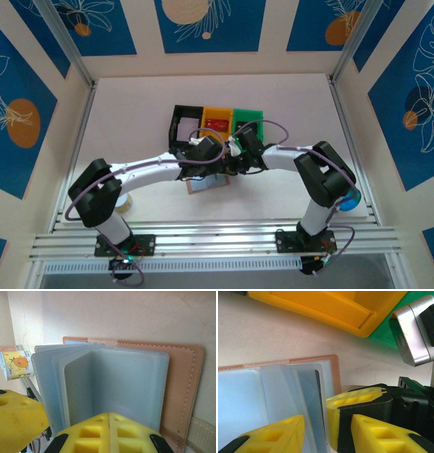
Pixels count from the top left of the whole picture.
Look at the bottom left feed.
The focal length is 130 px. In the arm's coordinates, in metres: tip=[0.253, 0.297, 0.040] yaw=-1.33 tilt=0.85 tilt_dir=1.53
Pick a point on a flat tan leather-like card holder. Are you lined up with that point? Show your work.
Flat tan leather-like card holder: pixel (182, 392)
Spot straight below the gripper: (129, 408)
Offset right in the image ≈ 0.036 m
Offset up in the image ≈ 0.025 m
Image right, in the arm's axes = (cos(yaw), sin(yaw)) = (cos(-1.33), sin(-1.33)) = (0.238, -0.971)
Image up, in the arm's axes = (-sin(yaw), cos(yaw)) = (0.971, 0.238)
Move = offset right · image right + offset up · image up = 0.036 · (0.238, -0.971) + 0.025 · (0.971, 0.238) = (0.033, -0.029) m
Target = tip + move = (0.253, 0.297) + (0.033, -0.029) = (0.286, 0.268) m
Length of the move = √(0.033² + (-0.029)²) = 0.044 m
Lined up (within 0.02 m)? 0.044 ≥ 0.02, so no
